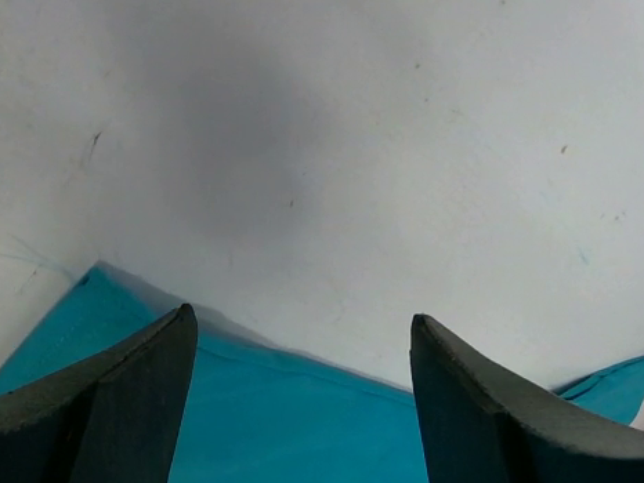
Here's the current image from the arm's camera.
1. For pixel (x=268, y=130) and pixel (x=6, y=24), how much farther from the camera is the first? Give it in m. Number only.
0.049
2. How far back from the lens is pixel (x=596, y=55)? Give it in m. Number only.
0.261
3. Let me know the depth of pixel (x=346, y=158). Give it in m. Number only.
0.230
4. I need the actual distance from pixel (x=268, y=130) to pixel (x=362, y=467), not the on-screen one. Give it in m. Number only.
0.238
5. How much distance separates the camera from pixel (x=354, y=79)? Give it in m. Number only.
0.215
